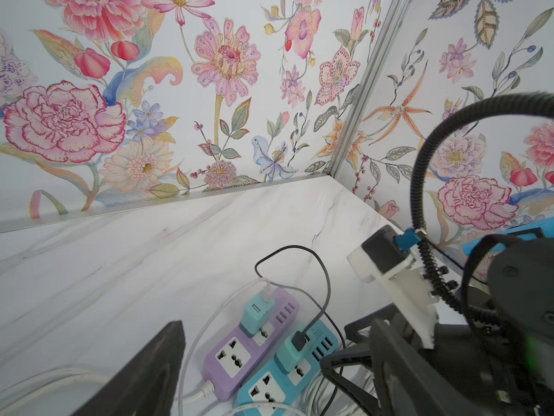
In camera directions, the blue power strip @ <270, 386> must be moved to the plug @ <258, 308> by 1.6 centimeters to the left, 7.4 centimeters up and 2.9 centimeters forward.
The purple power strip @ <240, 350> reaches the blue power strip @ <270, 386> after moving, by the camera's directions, 4.0 centimeters to the right, 2.6 centimeters down and 2.5 centimeters back.
